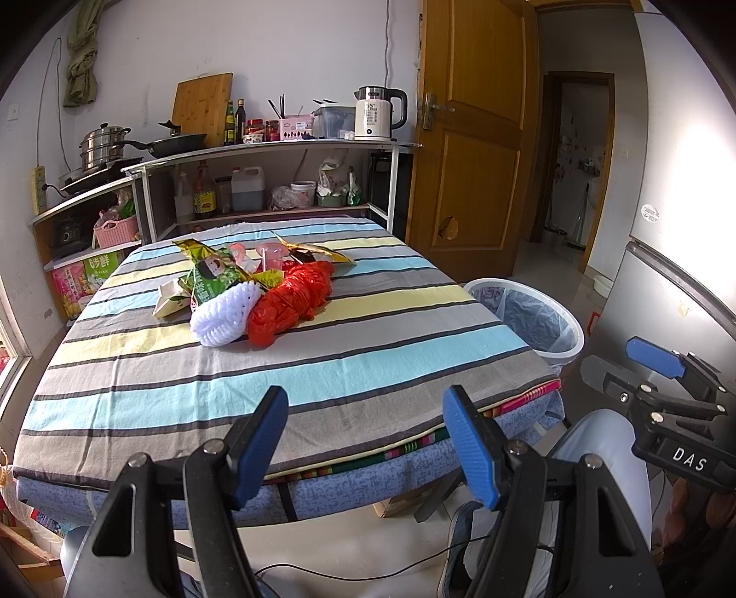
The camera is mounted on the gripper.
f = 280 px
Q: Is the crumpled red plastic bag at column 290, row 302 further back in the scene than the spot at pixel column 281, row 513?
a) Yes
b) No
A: a)
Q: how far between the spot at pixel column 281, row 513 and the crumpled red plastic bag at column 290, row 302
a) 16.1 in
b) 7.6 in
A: b)
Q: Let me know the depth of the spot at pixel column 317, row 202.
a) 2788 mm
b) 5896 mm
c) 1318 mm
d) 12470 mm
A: c)
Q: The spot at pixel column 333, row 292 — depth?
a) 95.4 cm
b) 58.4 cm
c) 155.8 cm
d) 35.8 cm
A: d)
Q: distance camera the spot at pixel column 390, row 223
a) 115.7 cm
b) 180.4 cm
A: a)
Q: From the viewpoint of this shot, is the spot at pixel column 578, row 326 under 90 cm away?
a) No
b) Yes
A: b)
